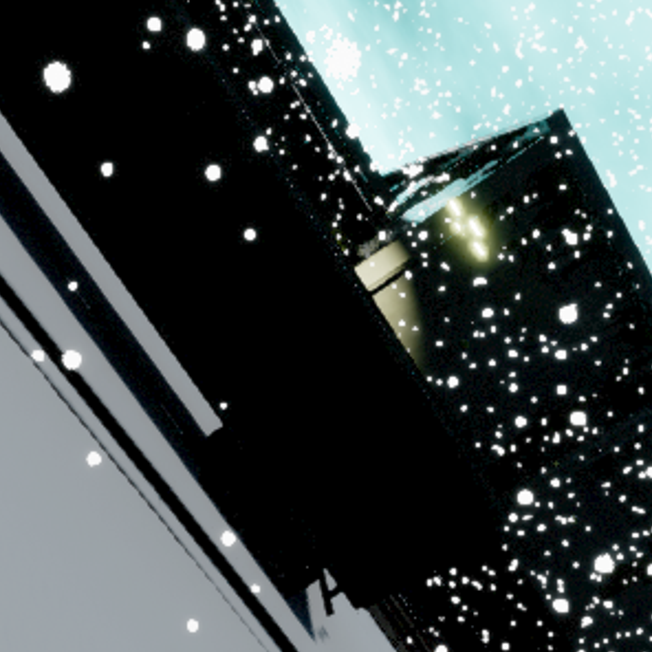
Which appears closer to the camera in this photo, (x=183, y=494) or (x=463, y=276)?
(x=183, y=494)

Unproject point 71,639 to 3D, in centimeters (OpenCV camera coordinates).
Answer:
(-201, 248, 509)

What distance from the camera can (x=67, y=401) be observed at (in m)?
8.23

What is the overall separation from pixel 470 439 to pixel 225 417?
2385 centimetres

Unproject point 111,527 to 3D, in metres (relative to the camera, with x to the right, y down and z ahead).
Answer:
(-2.32, 2.17, 7.14)

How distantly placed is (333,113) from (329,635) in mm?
31225

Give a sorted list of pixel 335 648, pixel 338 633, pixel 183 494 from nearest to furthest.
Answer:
1. pixel 183 494
2. pixel 335 648
3. pixel 338 633

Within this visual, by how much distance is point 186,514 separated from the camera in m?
9.18

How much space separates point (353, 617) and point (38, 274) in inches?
410

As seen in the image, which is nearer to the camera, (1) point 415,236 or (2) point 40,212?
(2) point 40,212

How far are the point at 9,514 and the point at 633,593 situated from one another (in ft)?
115

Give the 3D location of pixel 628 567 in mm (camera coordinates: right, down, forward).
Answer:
(14056, 11565, 34438)

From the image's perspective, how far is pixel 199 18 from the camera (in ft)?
99.6

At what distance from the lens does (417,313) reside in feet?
103

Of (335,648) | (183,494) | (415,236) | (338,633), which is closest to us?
(183,494)

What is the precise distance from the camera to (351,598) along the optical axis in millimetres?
10946

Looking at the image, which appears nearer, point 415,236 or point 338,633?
point 338,633

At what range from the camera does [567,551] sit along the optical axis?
111ft

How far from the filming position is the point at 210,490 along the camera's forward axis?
1056cm

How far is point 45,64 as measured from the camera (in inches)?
381

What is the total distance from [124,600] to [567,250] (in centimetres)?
2868

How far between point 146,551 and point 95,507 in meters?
0.91

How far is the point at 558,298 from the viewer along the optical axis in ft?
106
